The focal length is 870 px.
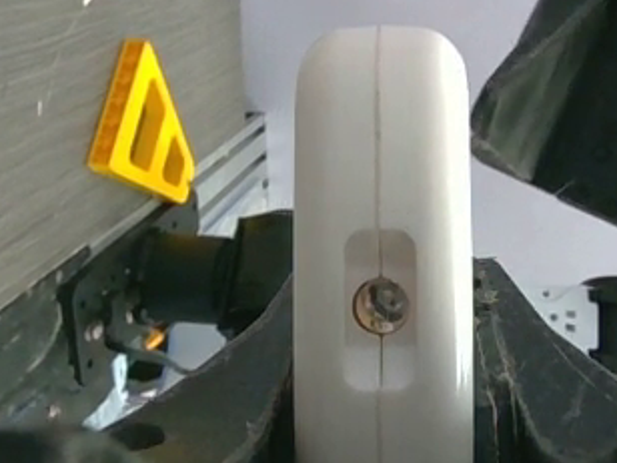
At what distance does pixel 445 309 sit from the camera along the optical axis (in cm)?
7.6

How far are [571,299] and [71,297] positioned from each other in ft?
1.111

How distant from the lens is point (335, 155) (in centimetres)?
7.7

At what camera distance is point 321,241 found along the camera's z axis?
7.8cm

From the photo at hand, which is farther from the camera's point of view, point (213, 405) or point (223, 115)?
point (223, 115)

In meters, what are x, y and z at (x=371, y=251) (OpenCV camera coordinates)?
(0.006, 0.002, 0.077)

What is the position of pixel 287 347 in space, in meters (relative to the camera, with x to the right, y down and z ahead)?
(-0.002, 0.013, 0.099)

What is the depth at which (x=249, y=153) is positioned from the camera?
0.876 metres

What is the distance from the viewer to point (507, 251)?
0.884 meters

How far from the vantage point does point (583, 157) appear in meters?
0.271

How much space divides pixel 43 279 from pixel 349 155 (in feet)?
1.563

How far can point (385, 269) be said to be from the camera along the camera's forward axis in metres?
0.076

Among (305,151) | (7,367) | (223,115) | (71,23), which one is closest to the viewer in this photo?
(305,151)

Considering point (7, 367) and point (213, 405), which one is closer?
point (213, 405)

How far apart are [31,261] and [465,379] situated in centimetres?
46.7

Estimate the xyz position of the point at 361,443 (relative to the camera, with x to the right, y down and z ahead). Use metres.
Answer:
(0.005, 0.018, 0.077)

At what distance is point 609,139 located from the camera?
0.269m

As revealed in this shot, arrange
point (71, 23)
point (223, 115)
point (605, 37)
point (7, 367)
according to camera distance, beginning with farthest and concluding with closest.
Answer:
point (223, 115)
point (71, 23)
point (7, 367)
point (605, 37)

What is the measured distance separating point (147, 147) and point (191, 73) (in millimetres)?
122

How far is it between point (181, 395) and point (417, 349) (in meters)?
0.025

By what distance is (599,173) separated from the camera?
269 mm

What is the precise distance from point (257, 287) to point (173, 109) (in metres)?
0.158
